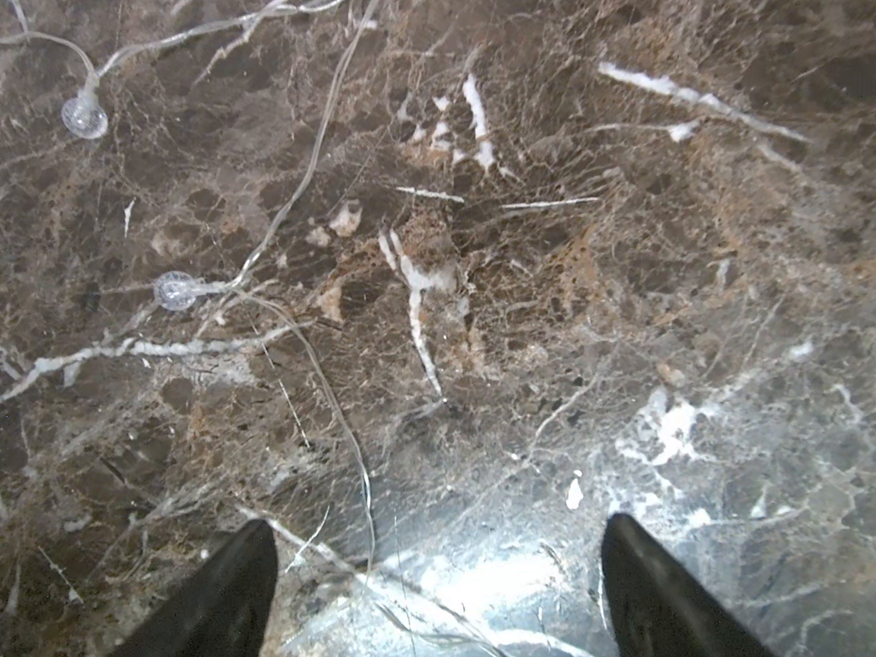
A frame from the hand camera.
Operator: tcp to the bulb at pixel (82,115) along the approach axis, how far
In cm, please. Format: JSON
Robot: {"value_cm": 15.7}
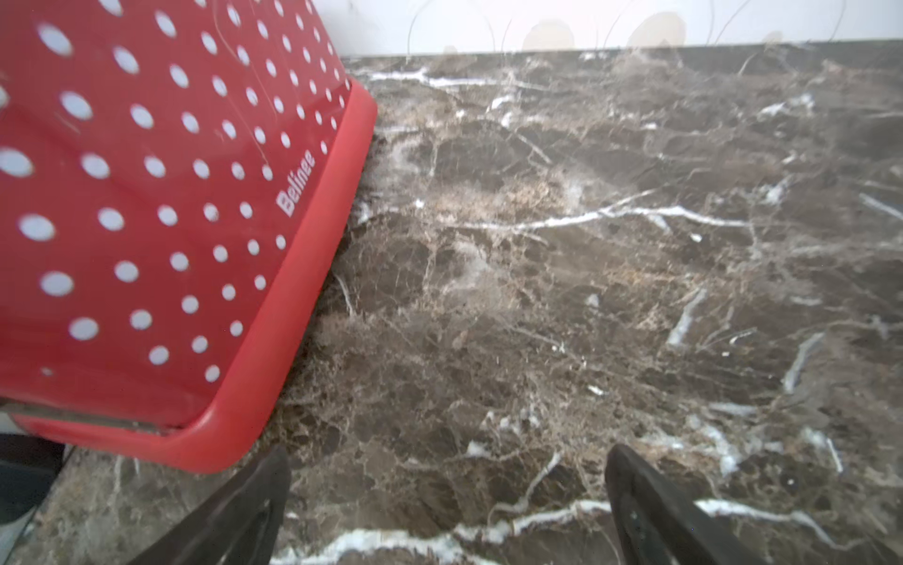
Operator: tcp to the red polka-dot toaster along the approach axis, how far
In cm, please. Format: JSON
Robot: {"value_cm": 8.1}
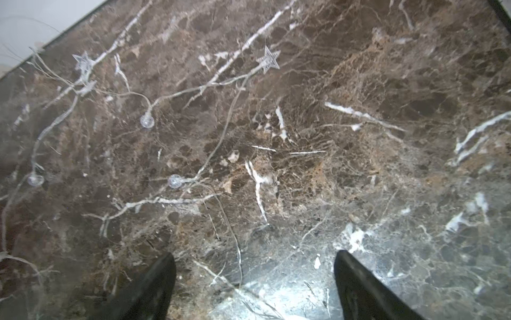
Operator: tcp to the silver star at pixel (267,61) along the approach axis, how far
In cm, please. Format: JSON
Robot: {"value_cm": 19.1}
